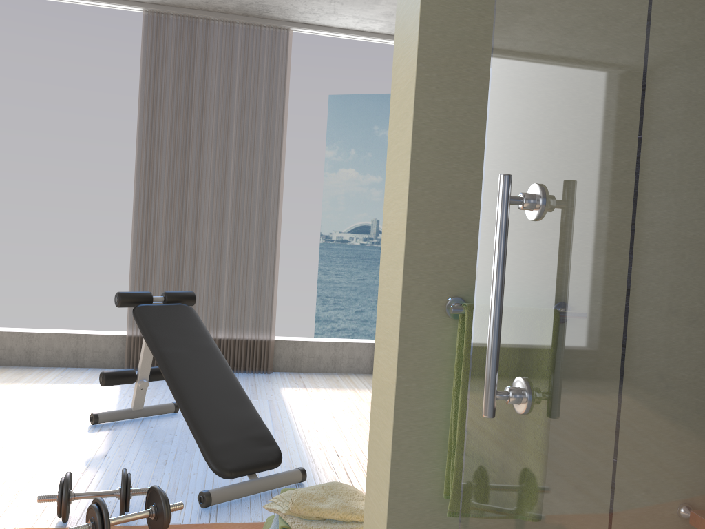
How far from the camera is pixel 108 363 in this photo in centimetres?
471

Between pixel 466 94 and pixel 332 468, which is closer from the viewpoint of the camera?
pixel 466 94

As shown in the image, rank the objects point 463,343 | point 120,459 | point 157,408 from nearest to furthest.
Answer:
point 463,343, point 120,459, point 157,408

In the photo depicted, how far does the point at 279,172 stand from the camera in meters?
4.85

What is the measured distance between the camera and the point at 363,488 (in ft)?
8.82

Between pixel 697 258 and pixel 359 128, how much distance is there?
35741 mm

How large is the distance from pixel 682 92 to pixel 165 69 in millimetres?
4640

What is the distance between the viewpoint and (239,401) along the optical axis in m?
2.87

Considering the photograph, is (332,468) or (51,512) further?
(332,468)

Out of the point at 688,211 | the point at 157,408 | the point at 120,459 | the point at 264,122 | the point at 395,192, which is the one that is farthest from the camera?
the point at 264,122

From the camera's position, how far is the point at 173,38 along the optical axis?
182 inches

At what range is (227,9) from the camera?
456 cm

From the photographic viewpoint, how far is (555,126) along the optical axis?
2.35 feet

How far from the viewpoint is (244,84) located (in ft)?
15.6

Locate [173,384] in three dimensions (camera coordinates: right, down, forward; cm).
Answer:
(-81, 55, 278)

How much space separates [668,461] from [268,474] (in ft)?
8.20

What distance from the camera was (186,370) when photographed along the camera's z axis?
2.89 m

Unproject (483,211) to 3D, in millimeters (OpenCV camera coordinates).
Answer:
(196, -80, 912)

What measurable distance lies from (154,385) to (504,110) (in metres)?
3.93

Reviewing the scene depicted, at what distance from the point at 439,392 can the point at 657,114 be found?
82 centimetres

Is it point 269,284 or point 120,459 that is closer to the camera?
point 120,459

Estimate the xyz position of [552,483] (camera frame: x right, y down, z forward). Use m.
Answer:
(0.22, 0.24, 0.68)

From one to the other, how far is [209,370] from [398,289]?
194cm
